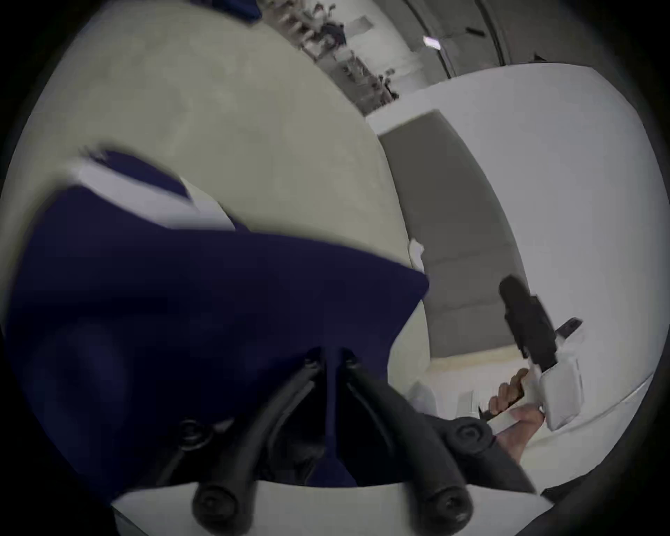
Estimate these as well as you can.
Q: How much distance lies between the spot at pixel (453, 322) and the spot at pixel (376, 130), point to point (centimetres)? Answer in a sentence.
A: Taking depth into account, the spot at pixel (453, 322) and the spot at pixel (376, 130) are 123.0 centimetres apart.
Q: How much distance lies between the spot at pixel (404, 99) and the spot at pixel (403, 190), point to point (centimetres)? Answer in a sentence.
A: Taking depth into account, the spot at pixel (404, 99) and the spot at pixel (403, 190) are 94.1 centimetres apart.
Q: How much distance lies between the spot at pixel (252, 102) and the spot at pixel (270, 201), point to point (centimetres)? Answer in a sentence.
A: Taking depth into account, the spot at pixel (252, 102) and the spot at pixel (270, 201) are 16.3 centimetres apart.
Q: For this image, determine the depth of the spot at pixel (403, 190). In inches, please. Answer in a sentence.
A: In this image, the depth of the spot at pixel (403, 190) is roughly 30.1 inches.
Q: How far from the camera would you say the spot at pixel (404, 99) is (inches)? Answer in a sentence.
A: The spot at pixel (404, 99) lies at roughly 40.3 inches from the camera.
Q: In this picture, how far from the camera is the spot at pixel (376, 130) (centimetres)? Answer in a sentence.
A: From where the picture was taken, the spot at pixel (376, 130) is about 110.2 centimetres away.
